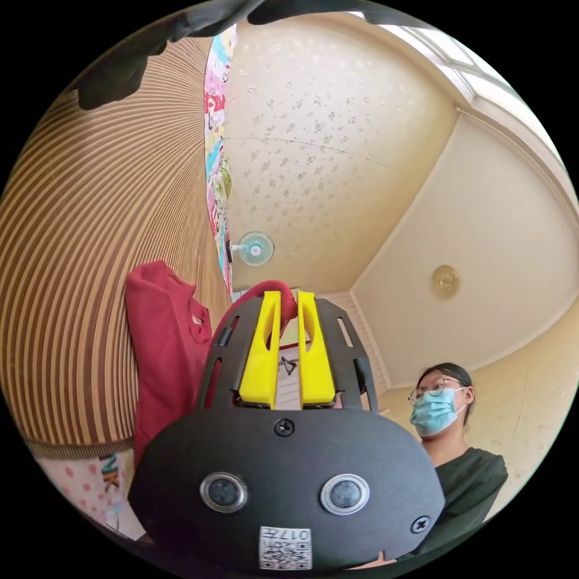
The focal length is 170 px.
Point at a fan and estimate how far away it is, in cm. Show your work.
Location: (256, 248)
Endpoints: (250, 232), (250, 265)
Span in the image = 265 - 232 = 33 px
True span: about 41.1 cm
Distance from the camera = focal length * true span / span in the image = 170 * 41.1 / 33 = 211.7 cm
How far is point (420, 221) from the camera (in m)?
2.159
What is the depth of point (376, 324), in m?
3.691
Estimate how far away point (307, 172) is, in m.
1.604
